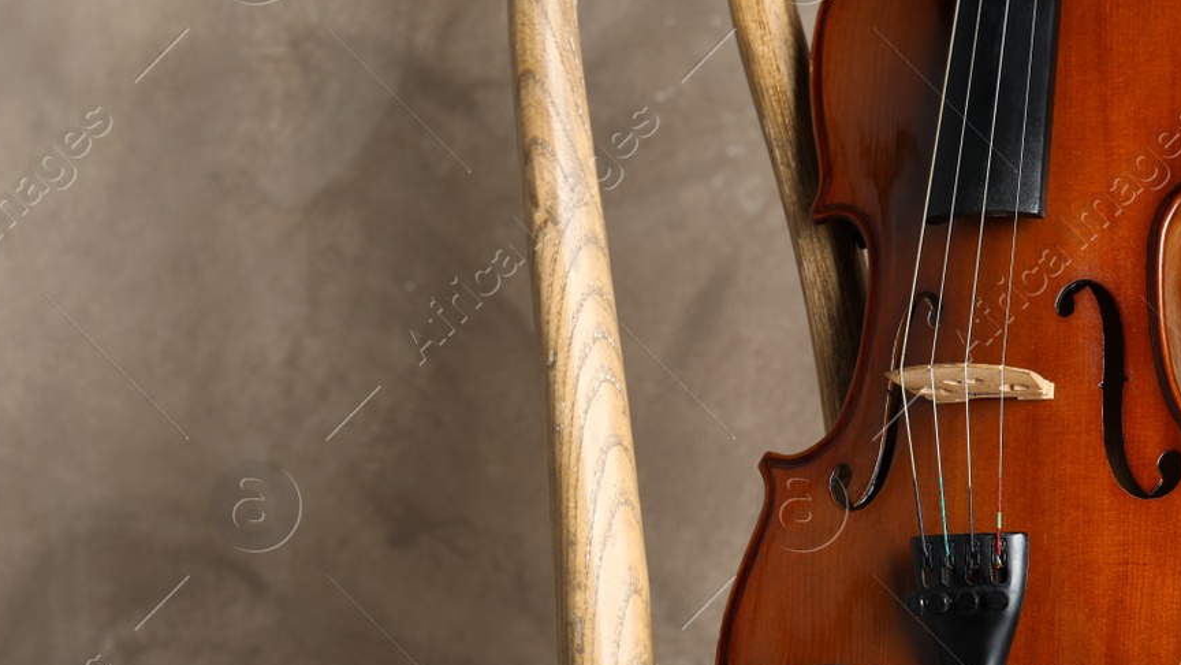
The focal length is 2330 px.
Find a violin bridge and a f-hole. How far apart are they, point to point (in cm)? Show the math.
Violin bridge: at (972, 383), depth ≈ 67.8 cm
F-hole: at (1114, 393), depth ≈ 67.5 cm
Offset in the image plane ≈ 4.1 cm
Depth offset = 67.8 − 67.5 = 0.3 cm
Straight-line distance = √(offset in the image plane² + depth offset²) = √(4.1² + 0.3²) = 4.1 cm
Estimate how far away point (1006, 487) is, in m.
0.675
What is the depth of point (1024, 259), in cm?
69.8
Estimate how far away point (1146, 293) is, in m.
0.682
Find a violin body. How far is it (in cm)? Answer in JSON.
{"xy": [1120, 416], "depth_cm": 67.1}
